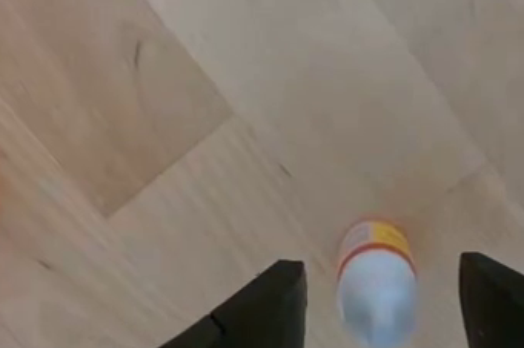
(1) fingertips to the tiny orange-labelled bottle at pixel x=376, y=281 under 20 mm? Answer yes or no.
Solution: Yes.
